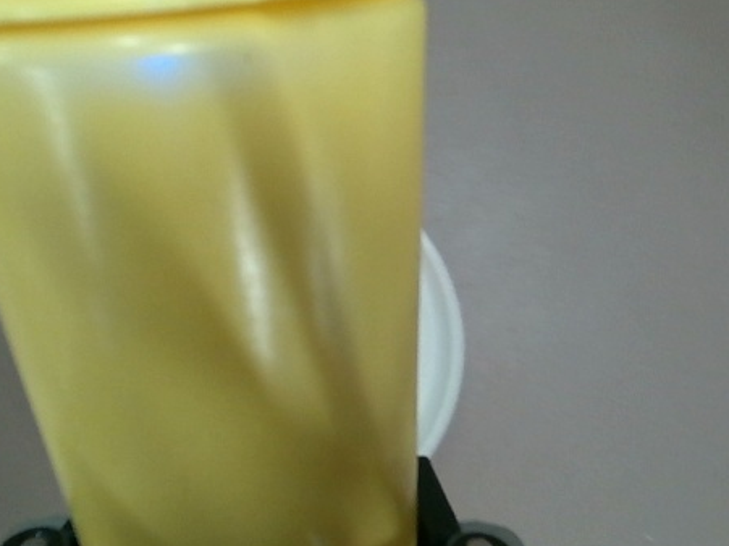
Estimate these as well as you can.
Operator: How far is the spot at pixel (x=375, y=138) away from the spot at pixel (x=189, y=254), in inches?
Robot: 1.1 in
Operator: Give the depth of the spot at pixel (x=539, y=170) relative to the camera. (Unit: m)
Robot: 0.334 m
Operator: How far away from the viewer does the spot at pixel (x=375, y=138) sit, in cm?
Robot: 7.7 cm
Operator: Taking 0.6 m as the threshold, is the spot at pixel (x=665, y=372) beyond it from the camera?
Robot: no
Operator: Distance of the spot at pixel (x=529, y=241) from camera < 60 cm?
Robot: yes
